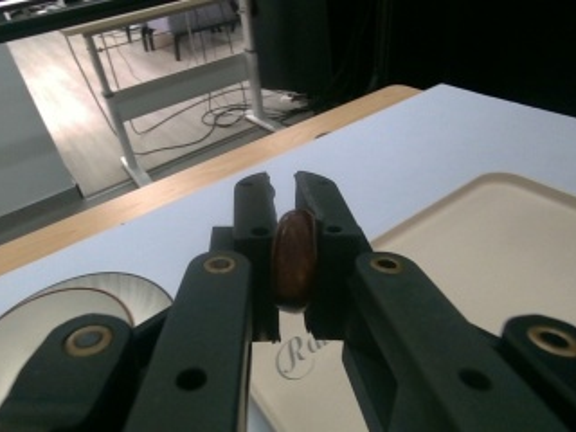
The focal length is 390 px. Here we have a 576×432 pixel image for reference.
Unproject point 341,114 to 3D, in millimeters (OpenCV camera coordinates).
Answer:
(92, -180, 702)

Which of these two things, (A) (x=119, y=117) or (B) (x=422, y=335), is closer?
(B) (x=422, y=335)

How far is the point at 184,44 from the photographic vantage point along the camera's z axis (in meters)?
3.722

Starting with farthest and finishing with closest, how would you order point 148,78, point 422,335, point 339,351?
point 148,78, point 339,351, point 422,335

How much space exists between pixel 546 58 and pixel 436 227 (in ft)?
3.405

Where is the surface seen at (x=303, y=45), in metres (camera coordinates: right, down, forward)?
(0.071, -0.845, 1.949)

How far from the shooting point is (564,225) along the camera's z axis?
399mm

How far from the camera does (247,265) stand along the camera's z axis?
3.04 inches

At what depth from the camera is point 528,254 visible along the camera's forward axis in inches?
14.69

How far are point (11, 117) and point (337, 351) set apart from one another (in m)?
1.628

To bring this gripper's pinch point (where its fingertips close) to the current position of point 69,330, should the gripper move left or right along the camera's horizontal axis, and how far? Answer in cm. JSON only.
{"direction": "left", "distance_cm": 3.5}

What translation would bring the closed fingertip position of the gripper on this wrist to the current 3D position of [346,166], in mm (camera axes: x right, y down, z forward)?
(75, -67, 409)

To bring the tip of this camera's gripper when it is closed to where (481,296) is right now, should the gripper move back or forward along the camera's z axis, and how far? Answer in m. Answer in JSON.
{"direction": "forward", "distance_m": 0.228}

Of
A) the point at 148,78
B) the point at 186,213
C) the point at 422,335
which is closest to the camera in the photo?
the point at 422,335

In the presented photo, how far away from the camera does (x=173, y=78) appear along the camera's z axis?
177.4 centimetres

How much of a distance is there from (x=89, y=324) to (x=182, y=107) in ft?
8.628

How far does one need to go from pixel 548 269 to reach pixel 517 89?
43.19 inches

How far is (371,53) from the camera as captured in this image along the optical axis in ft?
5.616

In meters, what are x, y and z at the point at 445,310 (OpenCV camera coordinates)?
(0.026, 0.016, 0.067)

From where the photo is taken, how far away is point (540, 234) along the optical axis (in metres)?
0.393

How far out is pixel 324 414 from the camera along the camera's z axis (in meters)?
0.267

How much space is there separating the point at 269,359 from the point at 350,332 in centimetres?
23.3

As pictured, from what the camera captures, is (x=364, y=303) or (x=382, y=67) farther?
(x=382, y=67)

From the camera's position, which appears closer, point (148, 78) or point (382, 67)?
point (382, 67)

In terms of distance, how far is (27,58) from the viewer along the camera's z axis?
3948mm

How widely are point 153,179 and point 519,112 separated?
61.82 inches

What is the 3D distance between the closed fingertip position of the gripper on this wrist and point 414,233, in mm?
319
